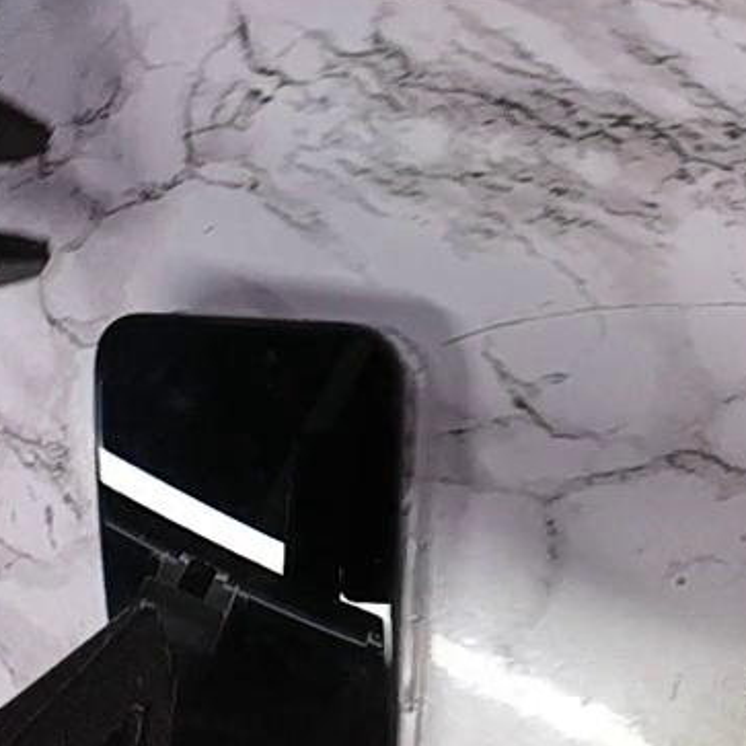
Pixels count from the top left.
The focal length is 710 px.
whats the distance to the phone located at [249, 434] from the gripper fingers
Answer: 72 mm.
